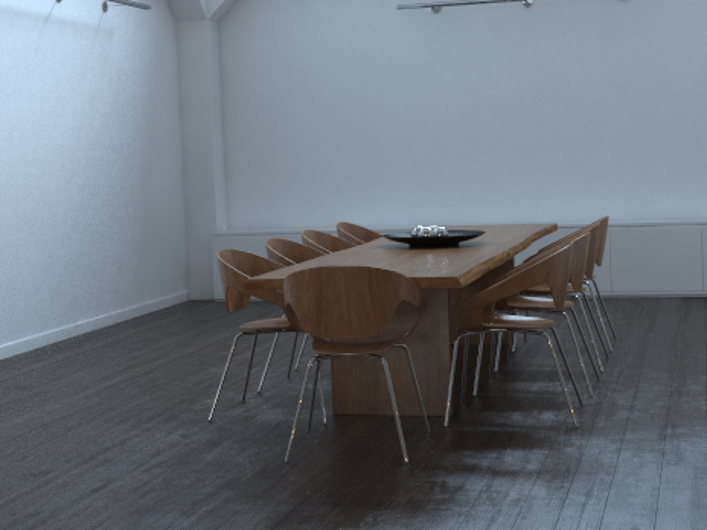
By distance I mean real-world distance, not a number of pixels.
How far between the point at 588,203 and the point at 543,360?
3.84 metres

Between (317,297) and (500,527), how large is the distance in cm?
144

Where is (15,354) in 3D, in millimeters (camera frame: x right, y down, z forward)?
(-2325, 614, 9247)

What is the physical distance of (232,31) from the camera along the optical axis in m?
12.4

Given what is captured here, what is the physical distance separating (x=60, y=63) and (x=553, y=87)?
14.1ft

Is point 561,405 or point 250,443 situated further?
point 561,405

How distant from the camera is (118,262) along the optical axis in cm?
1094

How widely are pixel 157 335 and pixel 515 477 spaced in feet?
16.8

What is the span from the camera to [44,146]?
31.9 ft

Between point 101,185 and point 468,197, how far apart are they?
3.32m

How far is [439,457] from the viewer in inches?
225

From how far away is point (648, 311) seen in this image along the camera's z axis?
1037 centimetres

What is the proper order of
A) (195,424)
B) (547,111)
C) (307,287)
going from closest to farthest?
(307,287) < (195,424) < (547,111)

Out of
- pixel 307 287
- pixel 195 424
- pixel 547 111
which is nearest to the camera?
pixel 307 287

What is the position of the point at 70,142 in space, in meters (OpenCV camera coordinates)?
(-2.13, -0.93, 10.14)

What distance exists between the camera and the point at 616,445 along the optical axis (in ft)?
19.2

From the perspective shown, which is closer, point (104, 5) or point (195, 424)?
point (195, 424)

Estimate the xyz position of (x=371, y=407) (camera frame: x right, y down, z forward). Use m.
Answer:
(0.09, 0.70, 6.69)

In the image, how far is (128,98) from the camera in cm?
1119

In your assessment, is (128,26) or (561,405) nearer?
(561,405)

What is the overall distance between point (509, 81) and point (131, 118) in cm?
329

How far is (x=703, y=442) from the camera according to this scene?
584 centimetres

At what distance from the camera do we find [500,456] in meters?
5.71
